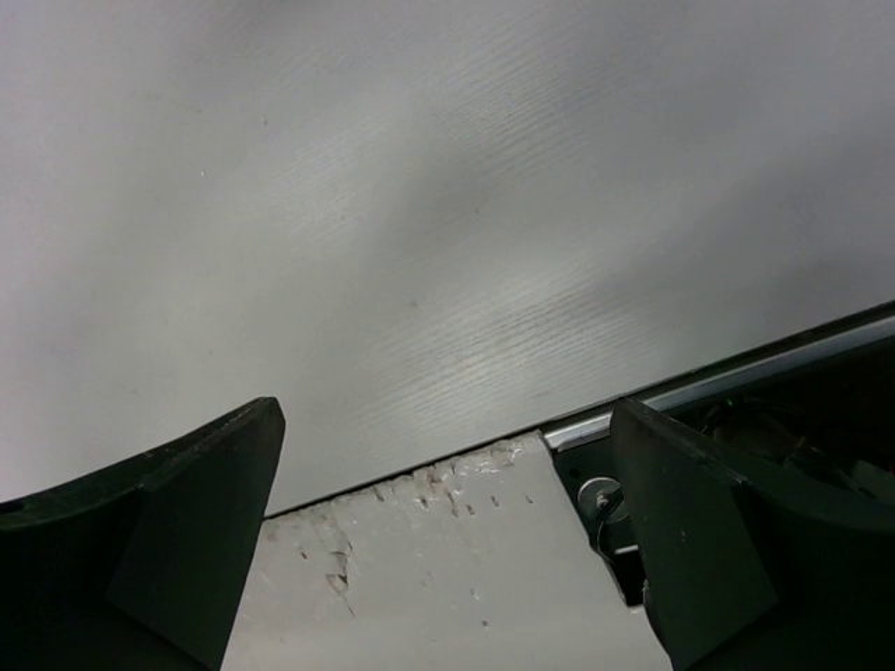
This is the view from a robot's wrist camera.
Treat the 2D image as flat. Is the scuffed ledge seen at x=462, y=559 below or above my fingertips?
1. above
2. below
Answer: 2.
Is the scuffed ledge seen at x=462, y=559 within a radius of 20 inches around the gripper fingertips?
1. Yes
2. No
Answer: 1.
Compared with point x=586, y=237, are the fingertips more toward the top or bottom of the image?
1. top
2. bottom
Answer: 2.
